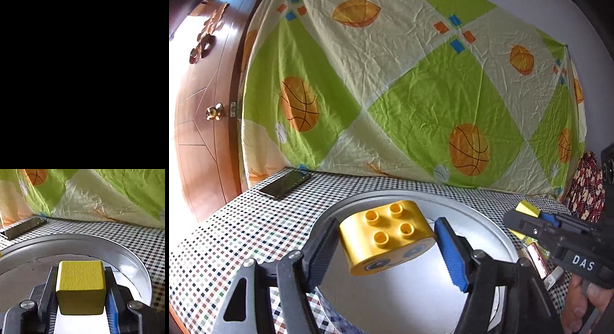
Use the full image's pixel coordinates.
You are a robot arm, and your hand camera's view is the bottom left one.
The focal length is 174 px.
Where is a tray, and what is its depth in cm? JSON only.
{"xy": [134, 266], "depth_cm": 25.5}
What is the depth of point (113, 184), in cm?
46.3
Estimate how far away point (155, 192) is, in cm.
40.2
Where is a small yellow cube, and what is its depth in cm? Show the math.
Location: (80, 287)
Opposite edges: (55, 288), (106, 287)
Size in the image = sqrt((106 - 55)^2 + (288 - 287)^2) = 51 px
Physical size: about 2.8 cm
Depth = focal length * physical size / size in the image = 174 * 2.8 / 51 = 9.6 cm
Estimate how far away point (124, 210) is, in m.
0.49
